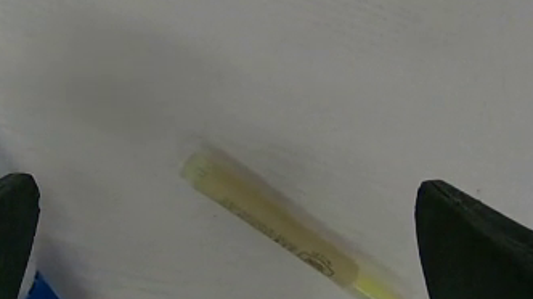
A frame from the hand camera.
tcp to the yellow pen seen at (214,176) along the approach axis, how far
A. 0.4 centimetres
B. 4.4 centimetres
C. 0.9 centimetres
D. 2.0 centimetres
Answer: B. 4.4 centimetres
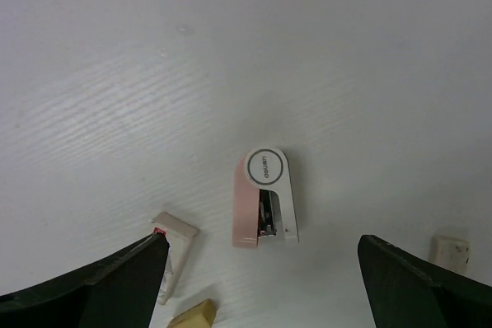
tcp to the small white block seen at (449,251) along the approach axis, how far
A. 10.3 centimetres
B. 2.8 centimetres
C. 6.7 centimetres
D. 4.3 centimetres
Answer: B. 2.8 centimetres
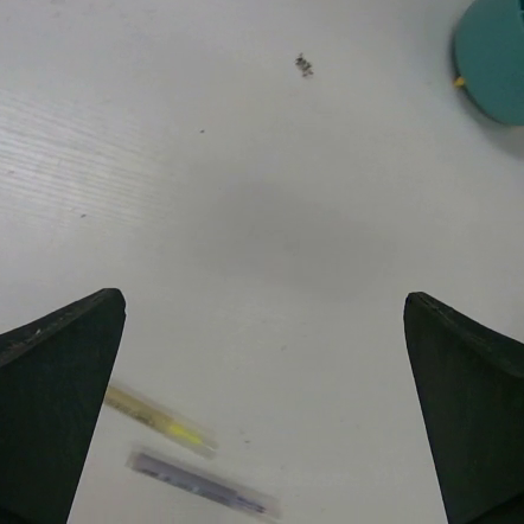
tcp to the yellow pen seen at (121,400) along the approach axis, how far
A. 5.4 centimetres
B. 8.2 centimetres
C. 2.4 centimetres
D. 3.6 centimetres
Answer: D. 3.6 centimetres
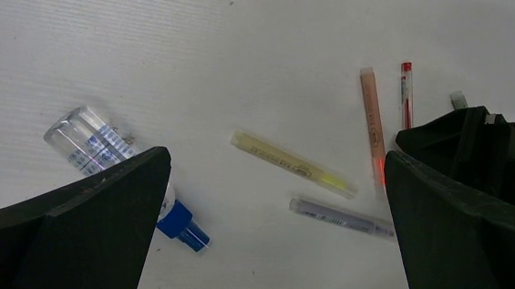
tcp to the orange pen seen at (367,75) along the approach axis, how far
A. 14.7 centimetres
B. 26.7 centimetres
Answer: A. 14.7 centimetres
